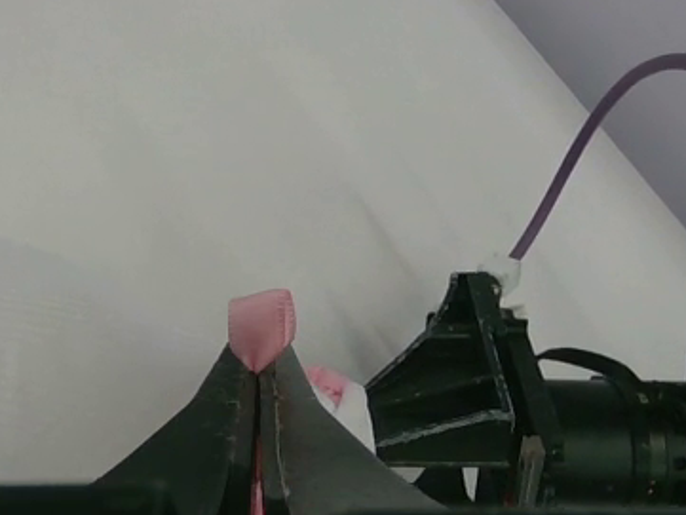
quick q: point column 198, row 46 farther from cam than point column 179, row 458? Write 1 for yes and 0 for no.
1

Along the viewing direction, how far away is point column 403, row 327?
47 centimeters

Where along the depth axis is point column 170, row 65, counting from the camera?
49 centimeters

the depth at point column 141, row 192?
43 centimeters

